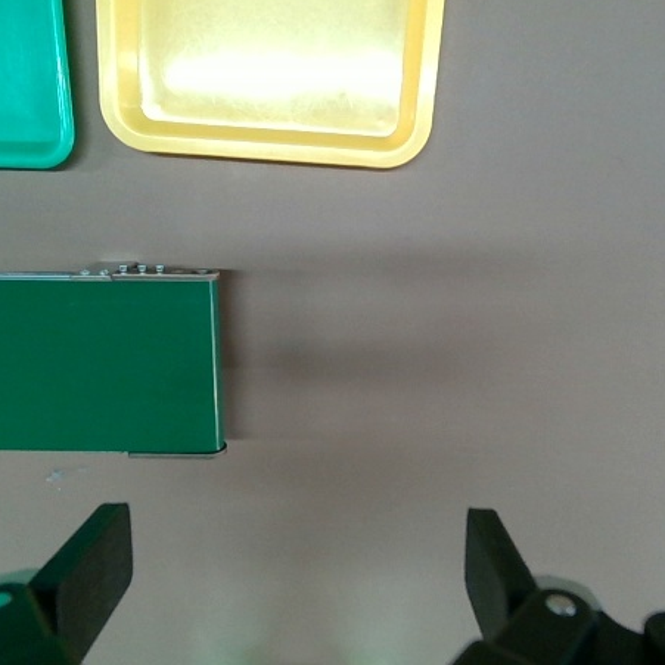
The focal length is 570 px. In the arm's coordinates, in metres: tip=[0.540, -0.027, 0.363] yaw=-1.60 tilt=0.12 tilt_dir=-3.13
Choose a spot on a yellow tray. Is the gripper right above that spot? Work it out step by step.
Yellow tray: at (283, 59)
Going straight down, the gripper lands at: (323, 285)
Error right in the image ≈ -0.029 m
Error up in the image ≈ 0.191 m
Image right, in the arm's axes = (cos(yaw), sin(yaw)) = (cos(-1.60), sin(-1.60)) = (-0.029, -1.000)
Image up, in the arm's axes = (-sin(yaw), cos(yaw)) = (1.000, -0.029)
Move = error right × image right + error up × image up = -0.029 × (-0.029, -1.000) + 0.191 × (1.000, -0.029) = (0.192, 0.023) m
Target = tip + move = (0.540, -0.027) + (0.192, 0.023) = (0.732, -0.004) m
Length of the move = √(0.192² + 0.023²) = 0.193 m
Lined up (within 0.02 m)? 0.193 ≥ 0.02, so no
